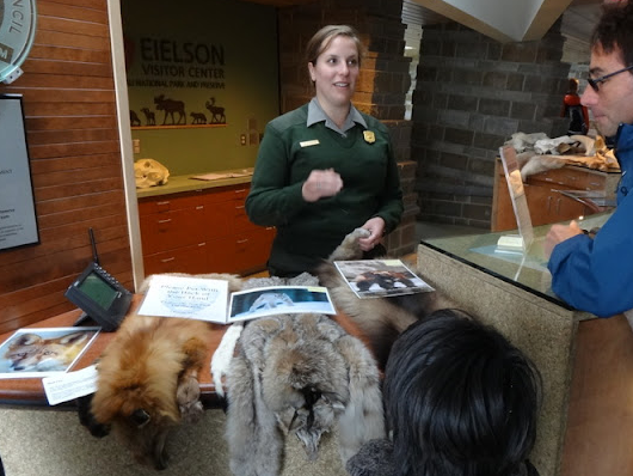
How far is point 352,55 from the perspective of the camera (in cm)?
192

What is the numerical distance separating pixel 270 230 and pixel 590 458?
13.0 ft

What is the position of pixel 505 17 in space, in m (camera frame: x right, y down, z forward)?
(1.82, -2.12, 5.06)

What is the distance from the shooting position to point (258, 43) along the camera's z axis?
17.4ft

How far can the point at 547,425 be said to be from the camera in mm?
1209

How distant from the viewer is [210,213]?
4.50m

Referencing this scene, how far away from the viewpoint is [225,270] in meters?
4.75

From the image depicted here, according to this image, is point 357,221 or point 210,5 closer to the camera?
point 357,221

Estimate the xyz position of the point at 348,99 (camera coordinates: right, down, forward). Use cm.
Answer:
(12, -52, 197)

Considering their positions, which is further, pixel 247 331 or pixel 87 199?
pixel 87 199

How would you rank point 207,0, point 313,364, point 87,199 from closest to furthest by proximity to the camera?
point 313,364 → point 87,199 → point 207,0

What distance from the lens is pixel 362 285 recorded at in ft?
4.78

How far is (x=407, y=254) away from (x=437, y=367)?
15.5ft

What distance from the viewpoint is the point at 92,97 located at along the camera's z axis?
155cm

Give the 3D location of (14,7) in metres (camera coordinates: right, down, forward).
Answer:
(-0.76, -0.58, 1.31)

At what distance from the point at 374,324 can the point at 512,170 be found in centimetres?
55

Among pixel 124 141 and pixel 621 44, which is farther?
pixel 124 141

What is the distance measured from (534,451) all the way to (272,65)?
493cm

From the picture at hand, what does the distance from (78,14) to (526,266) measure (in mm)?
1422

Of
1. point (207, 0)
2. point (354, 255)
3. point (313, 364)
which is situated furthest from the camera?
point (207, 0)

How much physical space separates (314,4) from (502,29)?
1.84 m

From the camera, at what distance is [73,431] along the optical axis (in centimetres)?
123

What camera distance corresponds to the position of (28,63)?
54.3 inches
